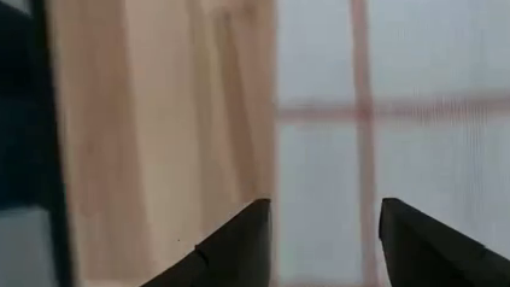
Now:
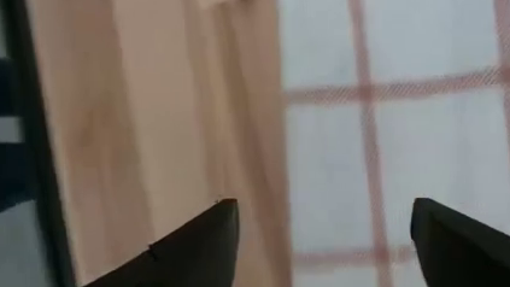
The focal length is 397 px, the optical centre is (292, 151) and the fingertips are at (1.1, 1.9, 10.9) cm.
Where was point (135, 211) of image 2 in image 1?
[134, 227]
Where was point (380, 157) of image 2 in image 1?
[376, 178]
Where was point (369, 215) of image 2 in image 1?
[360, 243]
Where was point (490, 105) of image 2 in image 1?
[508, 127]
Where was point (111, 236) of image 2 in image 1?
[112, 252]
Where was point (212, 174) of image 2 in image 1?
[207, 196]
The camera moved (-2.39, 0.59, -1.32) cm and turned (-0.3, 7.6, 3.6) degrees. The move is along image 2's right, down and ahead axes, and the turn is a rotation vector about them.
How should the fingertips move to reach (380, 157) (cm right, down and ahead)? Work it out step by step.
In image 1: (376, 178)
Lens distortion: small
Without the rotation = (376, 178) rotated by (0.3, -7.6, -3.6) degrees = (324, 172)
Disparity in x = 324 - 380 = -56 px
Pixels from centre = 324 - 292 = 32 px
Depth = (focal length × move right - pixels from centre × move ahead) / disparity = (397 × (-2.39) - 32 × (-1.32)) / (-56) = (-948.83 - (-42.24)) / (-56) = -906.59 / (-56) = 16.2 cm
Right of the camera = (x - centre x) × depth / focal length = (380 - 292) × 16.2 / 397 = 3.6 cm
Down from the camera = (y - centre y) × depth / focal length = (157 - 151) × 16.2 / 397 = 0.2 cm
Offset = (right, down, depth) - fingertips = (3.6, 0.2, 16.2) - (1.1, 1.9, 10.9) = (2.5, -1.7, 5.3) cm
Would the fingertips close on that exact spot? no
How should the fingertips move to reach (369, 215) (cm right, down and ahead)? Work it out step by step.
In image 1: (360, 243)
Lens distortion: small
Without the rotation = (360, 243) rotated by (0.3, -7.6, -3.6) degrees = (312, 237)
Disparity in x = 312 - 369 = -57 px
Pixels from centre = 312 - 292 = 20 px
Depth = (focal length × move right - pixels from centre × move ahead) / disparity = (397 × (-2.39) - 20 × (-1.32)) / (-57) = (-948.83 - (-26.4)) / (-57) = -922.43 / (-57) = 16.2 cm
Right of the camera = (x - centre x) × depth / focal length = (369 - 292) × 16.2 / 397 = 3.1 cm
Down from the camera = (y - centre y) × depth / focal length = (215 - 151) × 16.2 / 397 = 2.6 cm
Offset = (right, down, depth) - fingertips = (3.1, 2.6, 16.2) - (1.1, 1.9, 10.9) = (2.0, 0.7, 5.3) cm
Would the fingertips close on that exact spot? no
